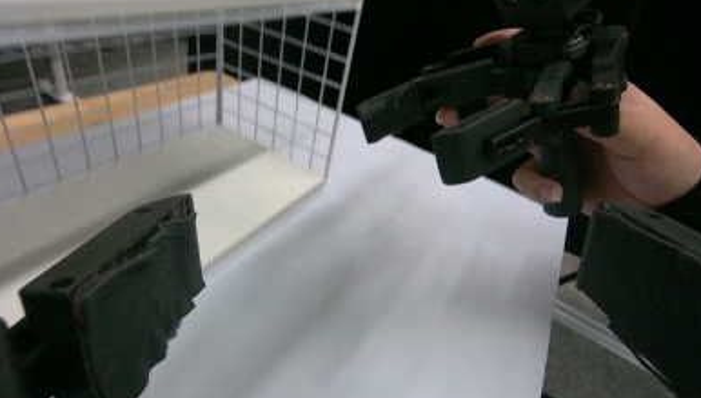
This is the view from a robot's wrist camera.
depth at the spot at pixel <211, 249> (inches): 12.1
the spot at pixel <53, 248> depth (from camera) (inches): 10.9
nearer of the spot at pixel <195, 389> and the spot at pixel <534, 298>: spot at pixel <195, 389>
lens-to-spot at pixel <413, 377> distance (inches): 10.8
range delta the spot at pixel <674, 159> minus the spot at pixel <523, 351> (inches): -3.0
